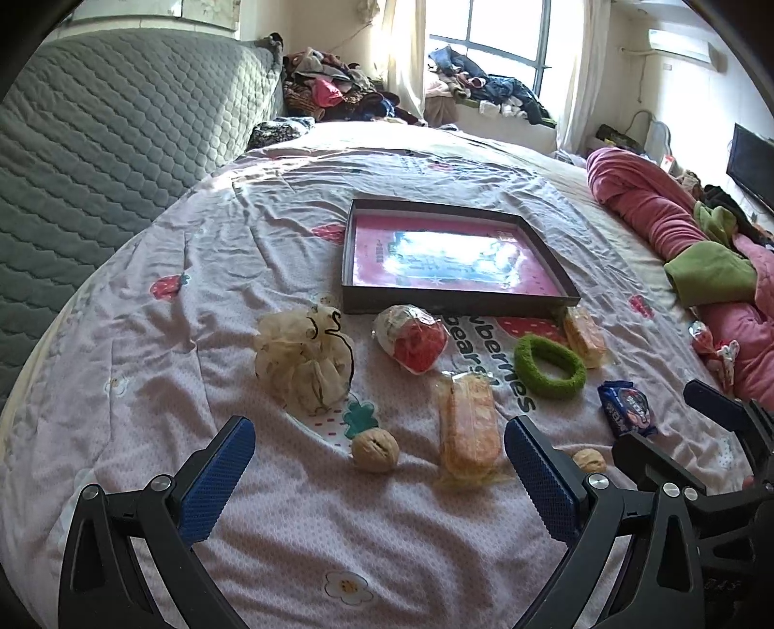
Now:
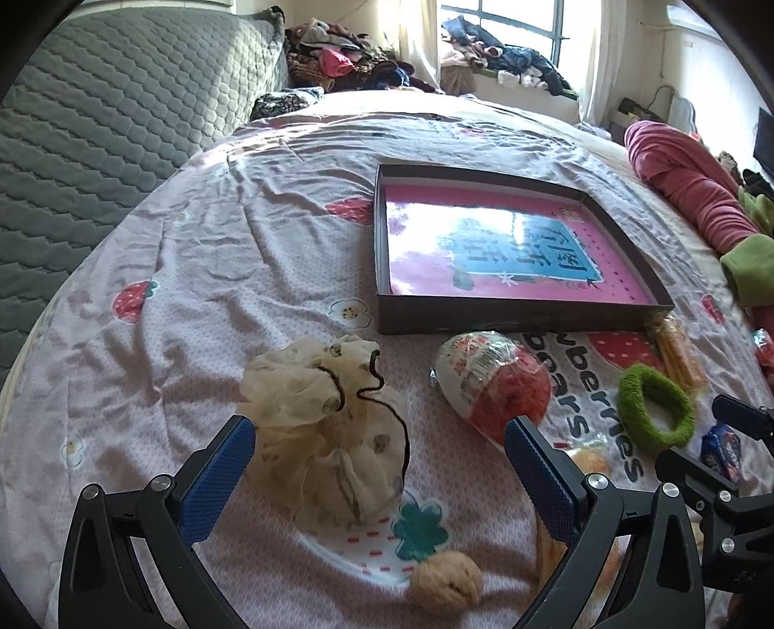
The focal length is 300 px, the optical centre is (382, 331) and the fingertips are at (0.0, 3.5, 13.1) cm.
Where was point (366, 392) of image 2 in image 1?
[330, 331]
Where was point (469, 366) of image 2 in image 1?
[391, 321]
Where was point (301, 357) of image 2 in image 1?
[295, 313]
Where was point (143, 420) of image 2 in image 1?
[181, 360]
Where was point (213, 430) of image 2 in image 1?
[234, 362]
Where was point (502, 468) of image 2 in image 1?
[417, 387]
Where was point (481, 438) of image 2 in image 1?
[399, 366]
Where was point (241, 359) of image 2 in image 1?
[253, 323]
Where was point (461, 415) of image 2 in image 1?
[388, 354]
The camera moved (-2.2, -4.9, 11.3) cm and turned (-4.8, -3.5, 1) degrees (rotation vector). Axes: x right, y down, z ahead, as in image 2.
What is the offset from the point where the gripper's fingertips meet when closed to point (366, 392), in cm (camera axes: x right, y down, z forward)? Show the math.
Same point in image 1: (330, 331)
Lens distortion: small
Without the rotation = (330, 331) rotated by (4.8, 3.5, -1) degrees = (348, 307)
Shift in y = 307 - 392 = -85 px
Pixels from centre = 307 - 331 = -24 px
Depth = (focal length * move down - pixels from centre * move ahead) / shift = (300 * (-4.9) - (-24) * 11.3) / (-85) = (-1470 - (-271.2)) / (-85) = -1198.8 / (-85) = 14.1 cm
Right of the camera = (x - centre x) * depth / focal length = (366 - 382) * 14.1 / 300 = -0.8 cm
Down from the camera = (y - centre y) * depth / focal length = (392 - 331) * 14.1 / 300 = 2.9 cm
From the fingertips = (right, down, depth) - fingertips = (-0.8, 2.9, 14.1) - (0.0, 3.5, 13.1) = (-0.8, -0.6, 1.0) cm
Between the fingers? maybe
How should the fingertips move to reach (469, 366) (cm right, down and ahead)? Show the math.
Same point in image 1: (391, 321)
Lens distortion: small
Without the rotation = (391, 321) rotated by (4.8, 3.5, -1) degrees = (409, 295)
Shift in y = 295 - 366 = -71 px
Pixels from centre = 295 - 331 = -36 px
Depth = (focal length * move down - pixels from centre * move ahead) / shift = (300 * (-4.9) - (-36) * 11.3) / (-71) = (-1470 - (-406.8)) / (-71) = -1063.2 / (-71) = 15.0 cm
Right of the camera ~ 4.5 cm
Down from the camera ~ 1.8 cm
From the fingertips = (right, down, depth) - fingertips = (4.5, 1.8, 15.0) - (0.0, 3.5, 13.1) = (4.5, -1.7, 1.9) cm
Between the fingers? no
